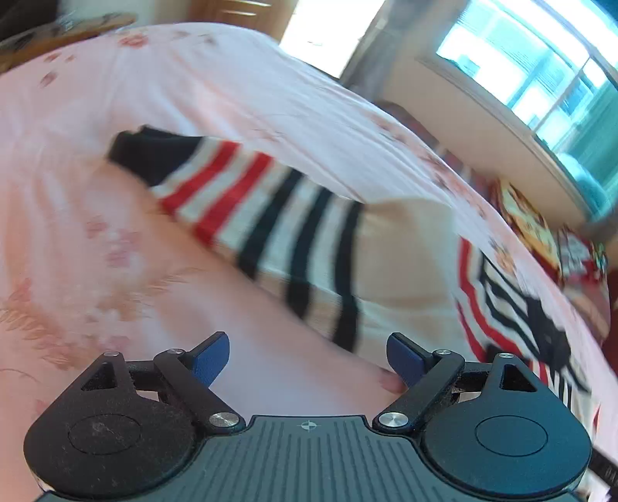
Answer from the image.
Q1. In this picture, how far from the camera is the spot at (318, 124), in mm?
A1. 339

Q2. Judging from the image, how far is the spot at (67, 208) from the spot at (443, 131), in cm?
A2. 191.9

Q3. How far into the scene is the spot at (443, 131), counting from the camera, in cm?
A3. 154.6

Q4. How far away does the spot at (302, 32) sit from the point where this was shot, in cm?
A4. 261.8

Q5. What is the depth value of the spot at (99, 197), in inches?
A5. 6.3

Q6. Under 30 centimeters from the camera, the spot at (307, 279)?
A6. yes

